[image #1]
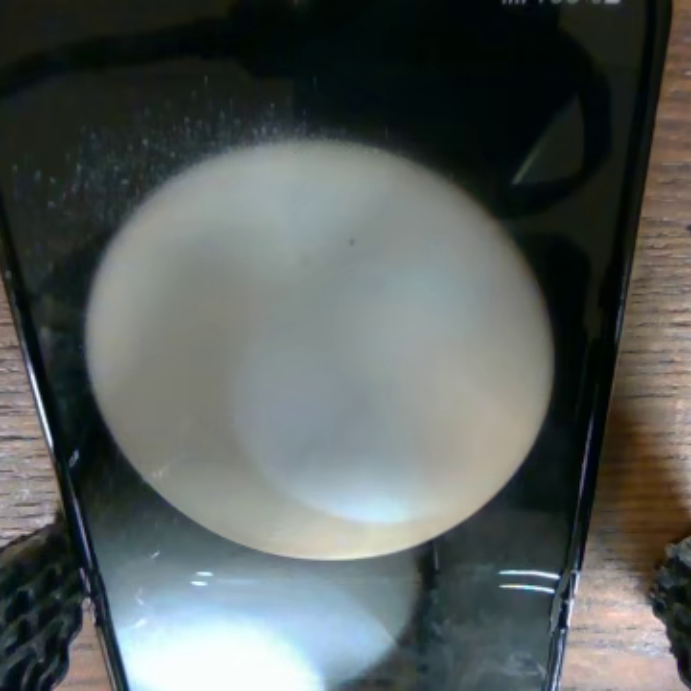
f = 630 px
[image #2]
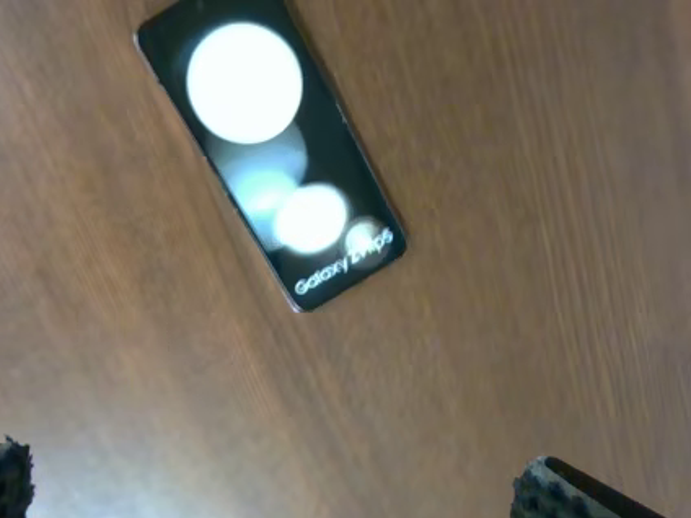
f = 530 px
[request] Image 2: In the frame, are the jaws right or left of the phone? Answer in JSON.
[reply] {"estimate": "right"}
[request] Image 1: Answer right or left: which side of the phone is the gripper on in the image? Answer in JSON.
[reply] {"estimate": "left"}
